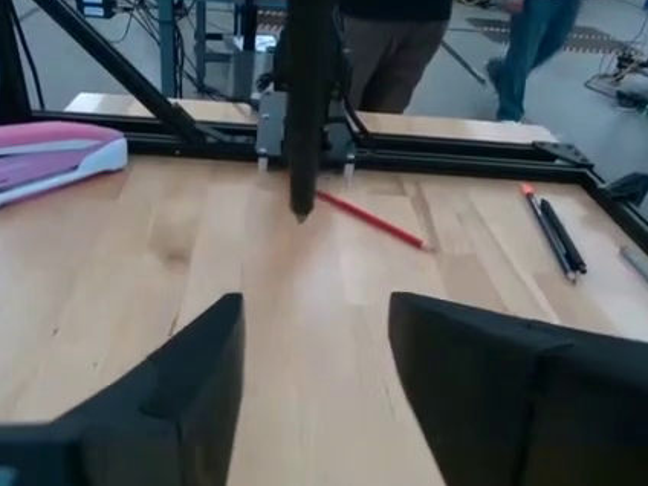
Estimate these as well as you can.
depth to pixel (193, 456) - 6.2 cm
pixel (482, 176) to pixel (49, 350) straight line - 53.3 cm
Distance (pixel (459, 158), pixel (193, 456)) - 64.9 cm
